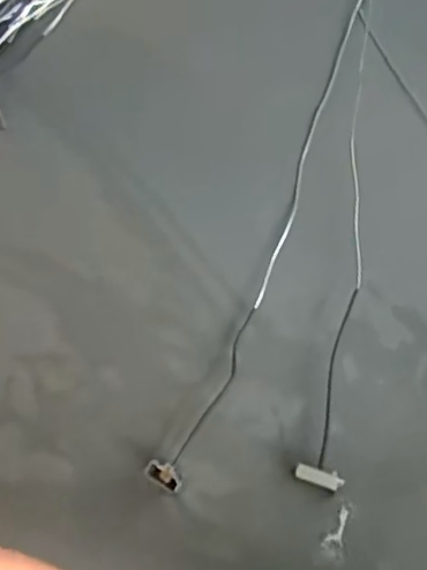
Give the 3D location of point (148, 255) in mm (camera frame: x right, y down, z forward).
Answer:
(-58, -27, 651)

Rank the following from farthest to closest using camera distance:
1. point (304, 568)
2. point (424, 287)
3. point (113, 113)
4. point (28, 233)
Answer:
point (113, 113), point (28, 233), point (424, 287), point (304, 568)

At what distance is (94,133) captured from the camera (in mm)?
749

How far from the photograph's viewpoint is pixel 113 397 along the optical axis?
22.87 inches

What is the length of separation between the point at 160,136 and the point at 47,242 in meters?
0.169

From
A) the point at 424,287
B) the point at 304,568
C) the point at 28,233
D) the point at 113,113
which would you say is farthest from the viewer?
the point at 113,113

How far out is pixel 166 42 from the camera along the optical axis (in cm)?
77.8

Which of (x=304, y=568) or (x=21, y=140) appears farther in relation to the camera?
(x=21, y=140)

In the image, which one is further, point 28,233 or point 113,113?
point 113,113

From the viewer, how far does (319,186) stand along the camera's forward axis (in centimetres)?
65.3

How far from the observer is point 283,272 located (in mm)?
615

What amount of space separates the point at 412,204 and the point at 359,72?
6.68 inches

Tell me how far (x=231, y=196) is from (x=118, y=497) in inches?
13.24

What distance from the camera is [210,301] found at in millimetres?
608

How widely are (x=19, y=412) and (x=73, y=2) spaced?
1.468 feet

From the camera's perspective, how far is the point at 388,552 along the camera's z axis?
52.2 cm

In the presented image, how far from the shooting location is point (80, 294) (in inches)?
25.20

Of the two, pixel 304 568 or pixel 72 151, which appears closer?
pixel 304 568

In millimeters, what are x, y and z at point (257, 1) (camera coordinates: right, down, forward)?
(50, -321, 796)

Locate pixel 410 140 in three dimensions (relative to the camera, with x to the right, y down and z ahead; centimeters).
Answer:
(18.4, -13.6, 65.4)

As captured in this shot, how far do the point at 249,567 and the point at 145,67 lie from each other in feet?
1.671

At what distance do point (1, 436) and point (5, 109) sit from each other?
13.74 inches

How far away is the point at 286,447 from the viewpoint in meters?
0.553
